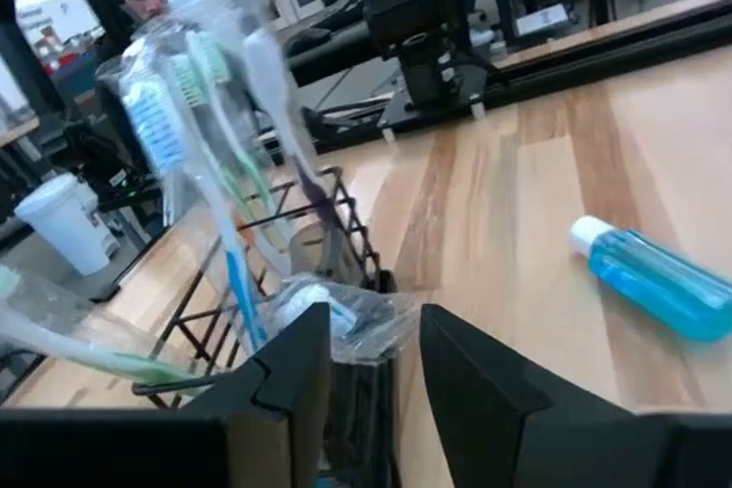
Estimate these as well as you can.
Does the TCP fall short of the small bottle at pixel column 696, row 302 after 0.2 m along its heading? (yes/no)
No.

How far does the small bottle at pixel column 696, row 302 sit to either side of the jaws? Round it. Reply in plain English.
Laterally, the small bottle at pixel column 696, row 302 lies away from the gripper tips by 0.15 m to the right.

